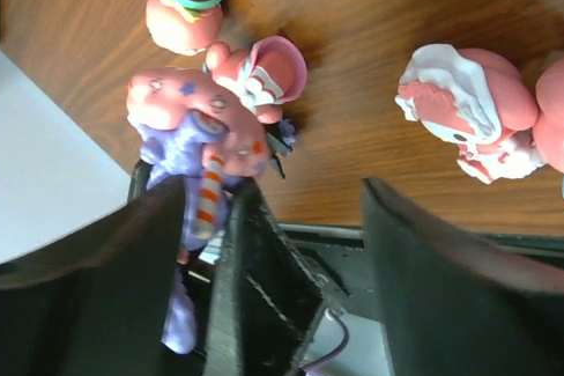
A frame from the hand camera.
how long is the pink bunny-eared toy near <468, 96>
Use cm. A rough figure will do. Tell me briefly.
It measures roughly 7 cm.
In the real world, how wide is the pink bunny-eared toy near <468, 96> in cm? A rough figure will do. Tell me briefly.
roughly 4 cm
